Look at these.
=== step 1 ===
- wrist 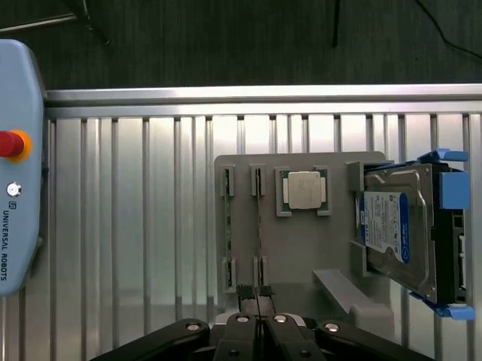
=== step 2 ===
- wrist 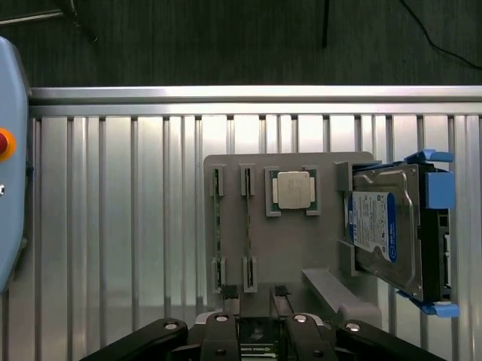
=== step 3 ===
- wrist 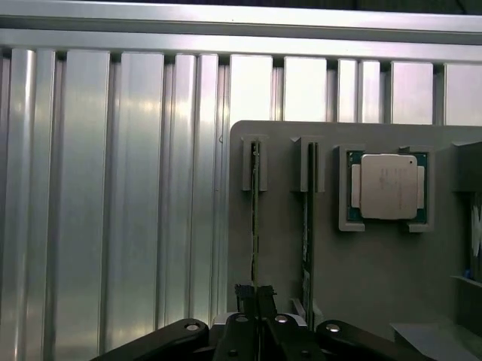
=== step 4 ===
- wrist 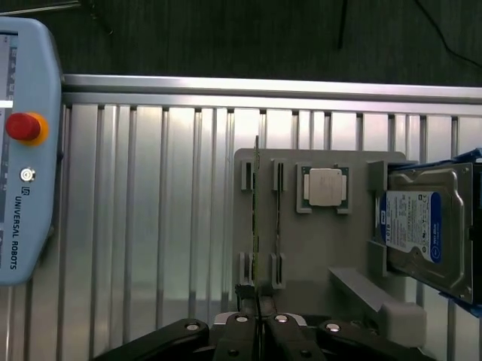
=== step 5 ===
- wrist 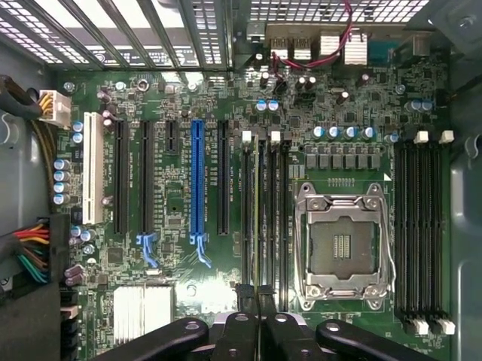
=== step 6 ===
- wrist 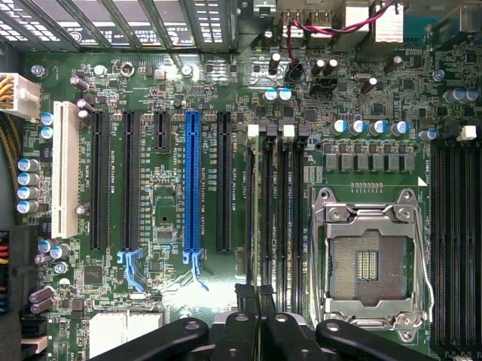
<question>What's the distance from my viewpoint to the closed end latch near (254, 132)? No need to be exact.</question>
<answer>approx. 18 cm</answer>
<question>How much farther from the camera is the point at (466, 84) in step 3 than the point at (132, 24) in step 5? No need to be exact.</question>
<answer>4 cm</answer>
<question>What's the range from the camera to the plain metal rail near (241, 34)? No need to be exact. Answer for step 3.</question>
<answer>approx. 22 cm</answer>
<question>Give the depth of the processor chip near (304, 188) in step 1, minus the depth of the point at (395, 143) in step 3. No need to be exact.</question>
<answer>14 cm</answer>
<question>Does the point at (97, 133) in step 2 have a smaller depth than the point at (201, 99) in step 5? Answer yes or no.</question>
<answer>no</answer>
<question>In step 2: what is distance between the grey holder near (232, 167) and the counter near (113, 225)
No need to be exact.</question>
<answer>approx. 16 cm</answer>
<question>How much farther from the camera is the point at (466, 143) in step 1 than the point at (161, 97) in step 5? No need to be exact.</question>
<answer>13 cm</answer>
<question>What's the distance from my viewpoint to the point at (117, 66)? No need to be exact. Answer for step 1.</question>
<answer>approx. 123 cm</answer>
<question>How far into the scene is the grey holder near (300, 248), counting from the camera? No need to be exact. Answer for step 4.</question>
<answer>approx. 35 cm</answer>
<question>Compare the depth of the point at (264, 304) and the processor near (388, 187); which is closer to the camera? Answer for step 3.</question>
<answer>the point at (264, 304)</answer>
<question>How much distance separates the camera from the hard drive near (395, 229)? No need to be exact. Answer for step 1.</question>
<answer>approx. 26 cm</answer>
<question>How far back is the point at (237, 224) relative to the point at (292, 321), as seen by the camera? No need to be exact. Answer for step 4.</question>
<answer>approx. 25 cm</answer>
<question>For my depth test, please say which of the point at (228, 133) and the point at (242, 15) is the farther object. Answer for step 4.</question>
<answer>the point at (242, 15)</answer>
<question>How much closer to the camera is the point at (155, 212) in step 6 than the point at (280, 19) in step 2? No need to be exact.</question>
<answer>105 cm</answer>
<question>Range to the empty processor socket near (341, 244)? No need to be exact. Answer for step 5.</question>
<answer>approx. 24 cm</answer>
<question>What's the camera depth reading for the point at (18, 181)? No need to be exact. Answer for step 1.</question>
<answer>approx. 33 cm</answer>
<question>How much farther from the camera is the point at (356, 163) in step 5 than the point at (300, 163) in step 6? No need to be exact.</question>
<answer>4 cm</answer>
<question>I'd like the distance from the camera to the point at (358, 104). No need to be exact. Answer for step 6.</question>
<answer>approx. 20 cm</answer>
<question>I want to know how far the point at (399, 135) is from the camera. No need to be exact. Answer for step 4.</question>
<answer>approx. 37 cm</answer>
